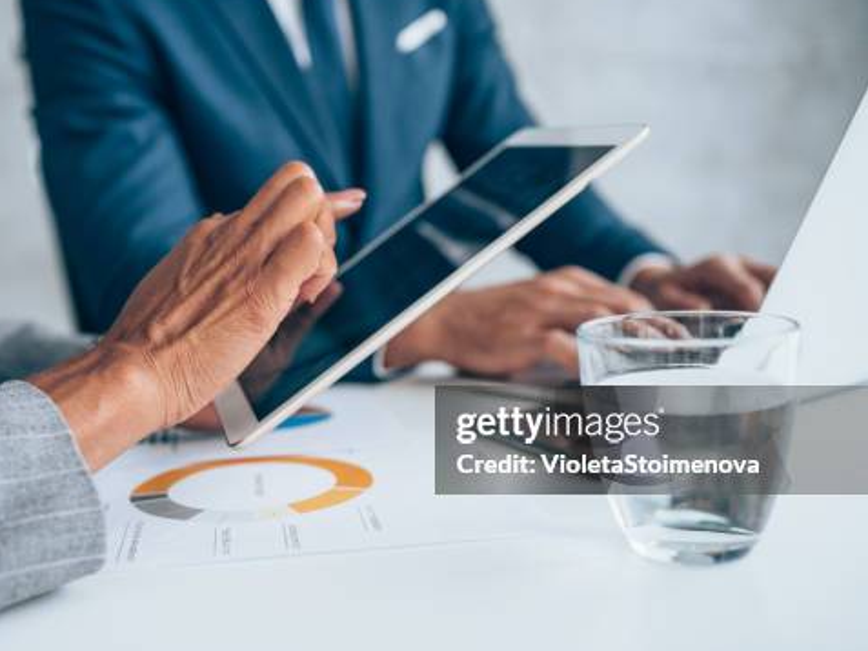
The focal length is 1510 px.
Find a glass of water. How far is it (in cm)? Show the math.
Position in the image: (694, 424)
Edge pixels: (686, 311), (705, 562)
Apparent size = sqrt((705 - 686)^2 + (562 - 311)^2) = 252 px
Real size: about 9.7 cm
Depth = focal length * real size / apparent size = 1510 * 9.7 / 252 = 58.1 cm
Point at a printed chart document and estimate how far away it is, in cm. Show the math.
Position in the image: (301, 493)
Edge pixels: (104, 500), (603, 500)
Apparent size = 603 - 104 = 499 px
Real size: about 22.5 cm
Depth = focal length * real size / apparent size = 1510 * 22.5 / 499 = 68.1 cm
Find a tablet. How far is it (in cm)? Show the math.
Position in the image: (419, 268)
Edge pixels: (222, 420), (641, 126)
Apparent size = sqrt((641 - 222)^2 + (420 - 126)^2) = 512 px
Real size: about 24.5 cm
Depth = focal length * real size / apparent size = 1510 * 24.5 / 512 = 72.3 cm
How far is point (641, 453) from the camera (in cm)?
58.9
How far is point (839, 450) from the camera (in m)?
0.708
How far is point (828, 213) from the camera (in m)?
0.662
